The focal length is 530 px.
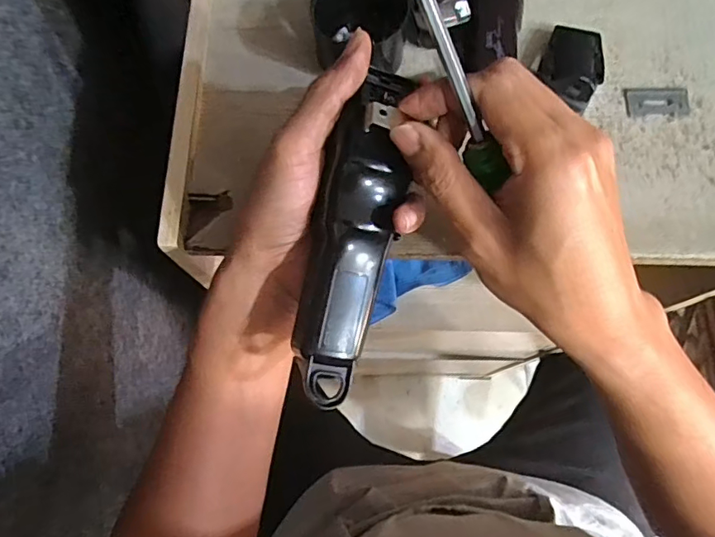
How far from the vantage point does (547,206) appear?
21.8 centimetres

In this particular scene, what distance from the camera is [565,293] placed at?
0.768 ft

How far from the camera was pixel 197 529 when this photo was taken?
31.8 cm

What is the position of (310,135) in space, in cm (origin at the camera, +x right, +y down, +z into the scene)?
(-2.3, -6.6, 26.3)

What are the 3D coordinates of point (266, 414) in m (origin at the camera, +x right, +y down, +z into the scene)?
(-0.055, 0.089, 0.320)

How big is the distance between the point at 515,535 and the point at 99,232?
0.433 meters

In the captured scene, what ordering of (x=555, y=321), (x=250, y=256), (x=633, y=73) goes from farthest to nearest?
(x=633, y=73) → (x=250, y=256) → (x=555, y=321)

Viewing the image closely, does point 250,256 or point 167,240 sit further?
point 167,240

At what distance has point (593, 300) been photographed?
236 millimetres

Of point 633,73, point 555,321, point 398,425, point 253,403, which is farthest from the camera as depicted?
point 398,425

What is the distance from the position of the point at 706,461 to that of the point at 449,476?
12.76 inches

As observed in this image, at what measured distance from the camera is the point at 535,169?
0.216m

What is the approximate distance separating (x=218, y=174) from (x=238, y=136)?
0.030 metres

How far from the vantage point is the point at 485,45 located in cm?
35.1

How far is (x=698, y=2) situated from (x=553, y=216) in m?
0.281

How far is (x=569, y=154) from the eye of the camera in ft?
0.691

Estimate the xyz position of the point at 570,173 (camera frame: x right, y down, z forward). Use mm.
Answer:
(85, -38, 210)

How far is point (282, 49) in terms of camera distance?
373 millimetres

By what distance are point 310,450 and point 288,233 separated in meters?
0.465

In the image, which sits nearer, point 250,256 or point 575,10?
point 250,256

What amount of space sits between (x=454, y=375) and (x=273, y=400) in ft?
2.957

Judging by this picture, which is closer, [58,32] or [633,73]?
[633,73]

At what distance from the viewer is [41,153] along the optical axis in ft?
1.288
